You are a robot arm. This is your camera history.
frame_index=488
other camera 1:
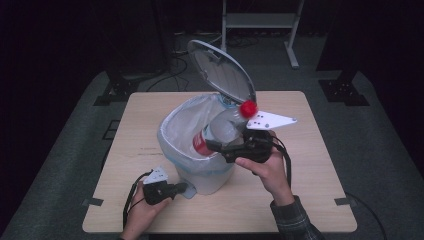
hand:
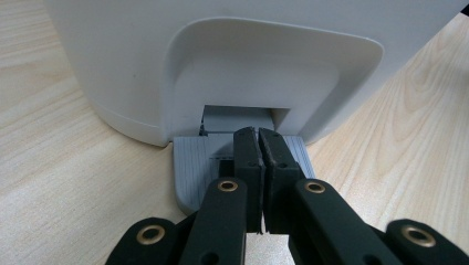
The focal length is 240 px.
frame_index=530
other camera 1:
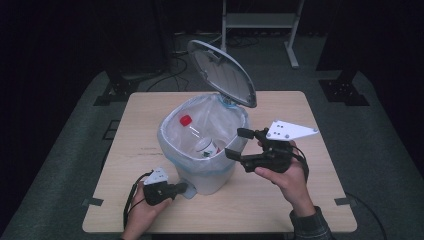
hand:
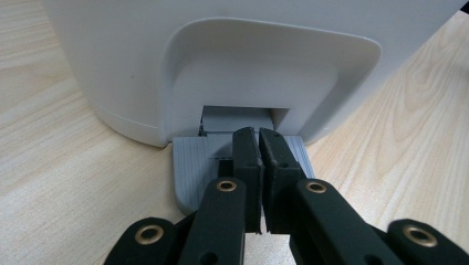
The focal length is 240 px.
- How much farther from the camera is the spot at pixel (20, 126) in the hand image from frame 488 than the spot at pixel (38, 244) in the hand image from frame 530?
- 24 mm
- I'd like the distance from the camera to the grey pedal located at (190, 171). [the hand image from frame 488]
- 92 mm
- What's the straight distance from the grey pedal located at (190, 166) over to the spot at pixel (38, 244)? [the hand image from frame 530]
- 62 mm
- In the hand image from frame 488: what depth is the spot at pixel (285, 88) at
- 100 mm
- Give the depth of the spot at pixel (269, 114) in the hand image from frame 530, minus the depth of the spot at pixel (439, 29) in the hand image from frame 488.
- 44 mm
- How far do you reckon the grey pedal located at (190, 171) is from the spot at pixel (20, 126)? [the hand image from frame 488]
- 88 mm
